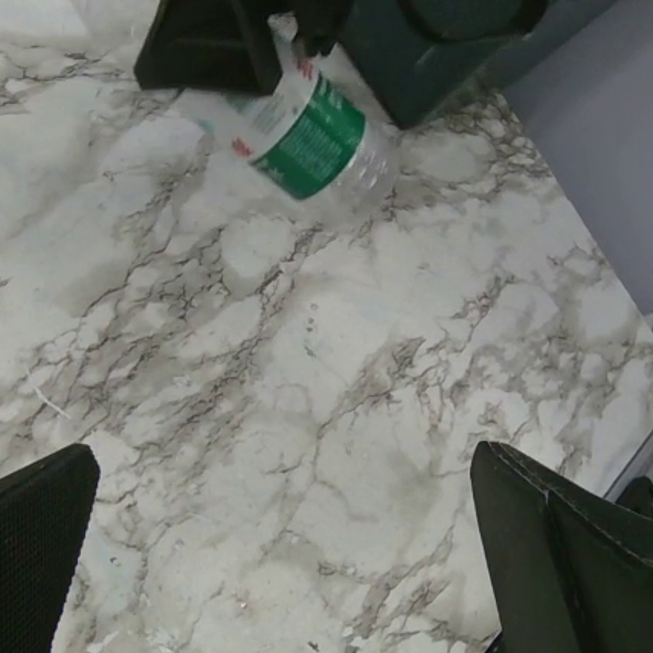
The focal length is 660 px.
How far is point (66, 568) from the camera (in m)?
0.13
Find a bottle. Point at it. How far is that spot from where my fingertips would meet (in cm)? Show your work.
Where the fingertips would meet: at (282, 456), depth ≈ 14.9 cm
Bottle: at (296, 130), depth ≈ 35.1 cm
Forward = object depth - fingertip depth = 35.1 - 14.9 = 20.2 cm
Right of the fingertips ≈ -0.2 cm
Down from the fingertips ≈ -14.8 cm
Distance = √(forward² + right² + down²) = √(20.2² + (-0.2)² + (-14.8)²) = 25.0 cm
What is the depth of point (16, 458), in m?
0.35
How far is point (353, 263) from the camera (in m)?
0.52
